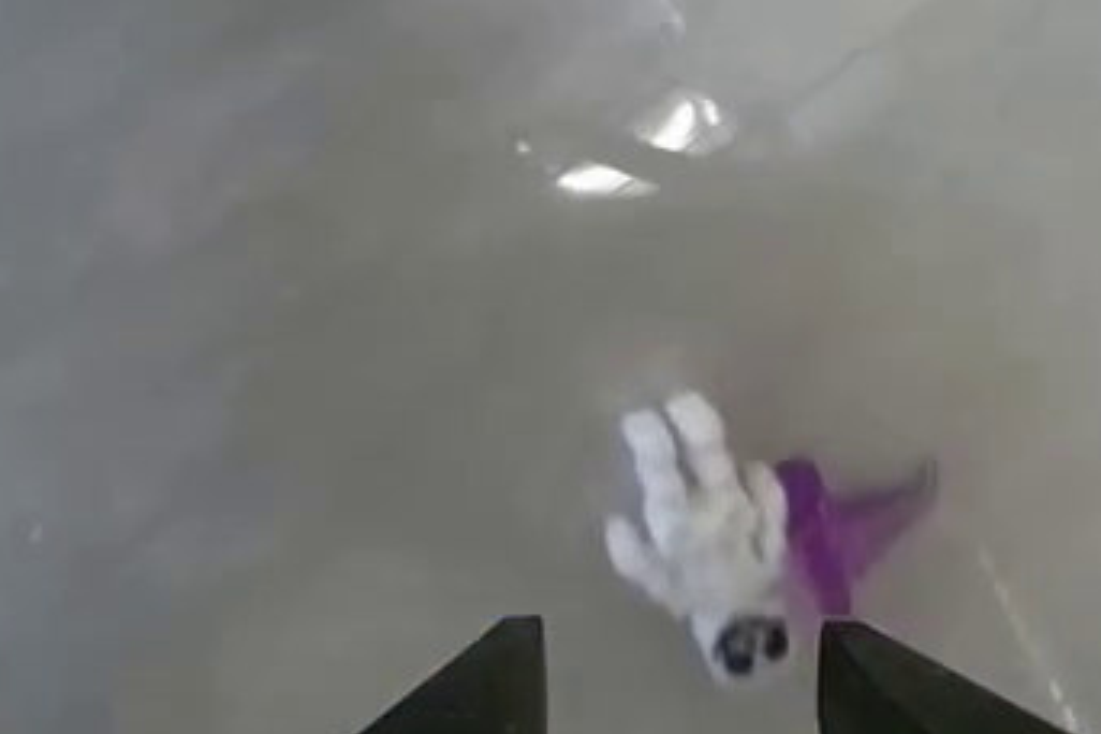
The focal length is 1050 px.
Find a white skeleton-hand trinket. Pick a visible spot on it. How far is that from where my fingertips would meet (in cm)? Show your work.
Where the fingertips would meet: at (688, 665), depth ≈ 11.0 cm
White skeleton-hand trinket: at (703, 539), depth ≈ 11.5 cm
Forward = object depth - fingertip depth = 11.5 - 11.0 = 0.5 cm
Right of the fingertips ≈ 0.2 cm
Down from the fingertips ≈ -1.3 cm
Straight-line distance = sqrt(forward^2 + right^2 + down^2) = sqrt(0.5^2 + 0.2^2 + (-1.3)^2) = 1.4 cm
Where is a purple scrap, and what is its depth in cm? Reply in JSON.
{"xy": [845, 526], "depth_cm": 12.9}
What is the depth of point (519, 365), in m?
0.114
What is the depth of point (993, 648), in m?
0.143
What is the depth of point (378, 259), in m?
0.107
